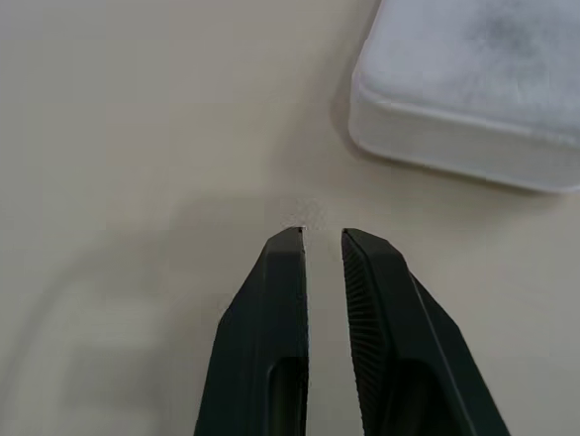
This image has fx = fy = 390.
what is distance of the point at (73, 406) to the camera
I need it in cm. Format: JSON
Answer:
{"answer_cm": 11.4}
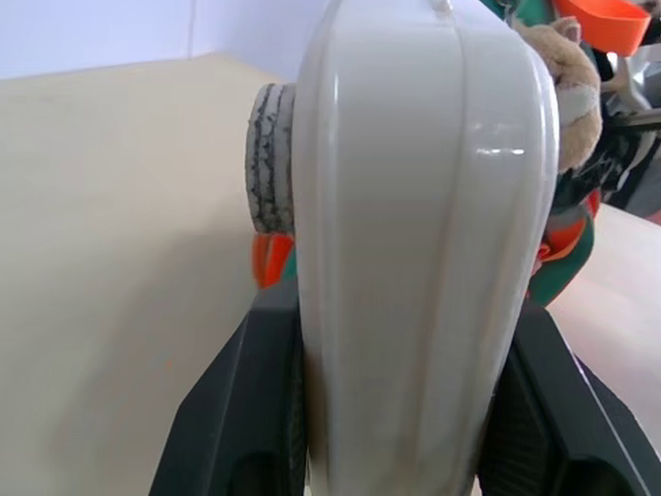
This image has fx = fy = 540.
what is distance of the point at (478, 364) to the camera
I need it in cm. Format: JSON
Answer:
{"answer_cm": 6.2}
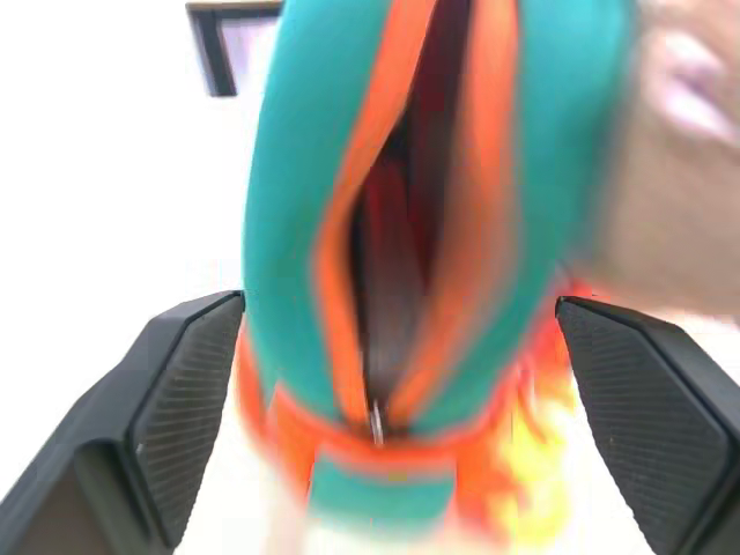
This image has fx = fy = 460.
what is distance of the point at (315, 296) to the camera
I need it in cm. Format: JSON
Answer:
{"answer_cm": 9.9}
